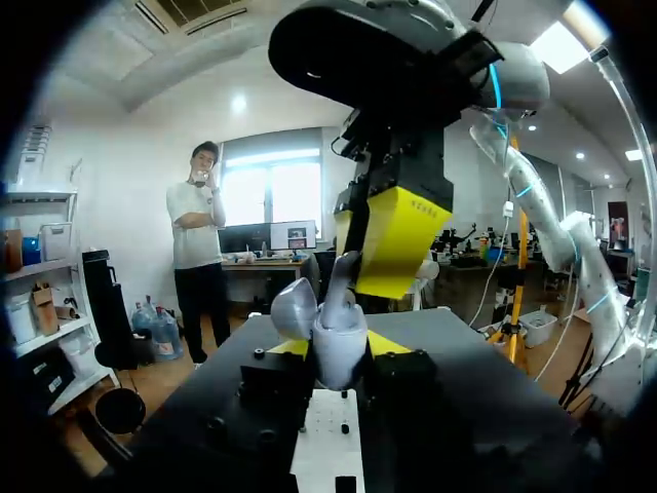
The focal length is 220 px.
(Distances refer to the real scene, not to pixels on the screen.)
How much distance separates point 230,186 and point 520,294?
3.60 meters

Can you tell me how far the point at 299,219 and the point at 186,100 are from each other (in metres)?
2.25

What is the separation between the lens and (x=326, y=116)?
7.931 feet

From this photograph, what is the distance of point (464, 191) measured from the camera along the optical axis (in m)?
2.64

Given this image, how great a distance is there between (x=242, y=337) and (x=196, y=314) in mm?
982

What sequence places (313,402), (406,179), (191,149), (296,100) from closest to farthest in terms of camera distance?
(406,179) → (313,402) → (296,100) → (191,149)

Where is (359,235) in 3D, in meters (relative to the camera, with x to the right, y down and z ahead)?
(0.011, -0.008, 0.106)

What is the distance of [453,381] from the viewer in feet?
1.00

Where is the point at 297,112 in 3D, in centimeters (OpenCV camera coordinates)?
(-51.4, -174.7, 228.2)

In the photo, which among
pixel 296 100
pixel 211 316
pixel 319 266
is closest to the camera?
pixel 211 316

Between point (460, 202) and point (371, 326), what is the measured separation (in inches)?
109.73

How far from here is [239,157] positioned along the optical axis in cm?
286.0

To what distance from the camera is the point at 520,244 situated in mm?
733

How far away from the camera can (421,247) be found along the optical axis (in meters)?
0.07

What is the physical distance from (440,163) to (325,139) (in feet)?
10.14

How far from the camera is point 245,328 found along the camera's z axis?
58.8 cm

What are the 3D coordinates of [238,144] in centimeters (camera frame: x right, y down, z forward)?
(-154.8, -166.8, 281.7)

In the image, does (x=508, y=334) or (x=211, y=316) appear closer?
(x=508, y=334)

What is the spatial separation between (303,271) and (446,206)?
7.333 ft

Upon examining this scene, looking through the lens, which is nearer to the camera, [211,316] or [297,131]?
[211,316]

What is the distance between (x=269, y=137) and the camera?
2777mm

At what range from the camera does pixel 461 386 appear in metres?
0.28

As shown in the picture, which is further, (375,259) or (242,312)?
(242,312)
